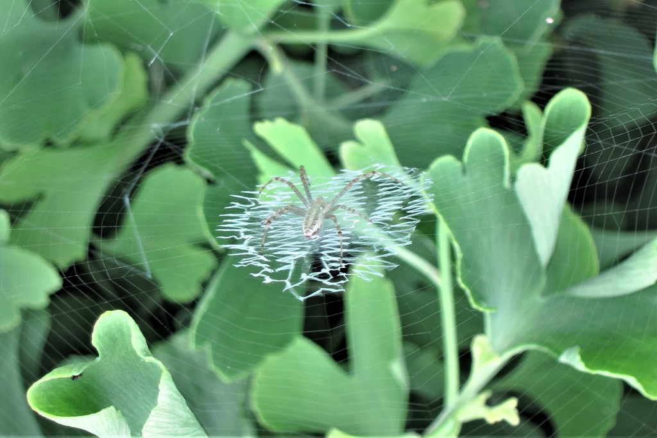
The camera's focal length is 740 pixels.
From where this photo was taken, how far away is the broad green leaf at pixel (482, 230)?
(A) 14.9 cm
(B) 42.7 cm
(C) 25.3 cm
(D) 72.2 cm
A
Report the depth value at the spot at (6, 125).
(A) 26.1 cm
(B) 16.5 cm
B
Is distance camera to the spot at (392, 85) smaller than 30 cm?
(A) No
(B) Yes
B
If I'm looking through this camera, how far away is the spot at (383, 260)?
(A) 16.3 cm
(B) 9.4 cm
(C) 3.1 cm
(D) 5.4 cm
A
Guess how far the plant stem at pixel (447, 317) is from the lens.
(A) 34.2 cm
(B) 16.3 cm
B
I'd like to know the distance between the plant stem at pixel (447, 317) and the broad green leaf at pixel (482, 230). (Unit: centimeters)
2.4 cm.
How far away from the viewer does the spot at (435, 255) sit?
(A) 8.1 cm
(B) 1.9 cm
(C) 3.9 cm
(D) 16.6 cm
D
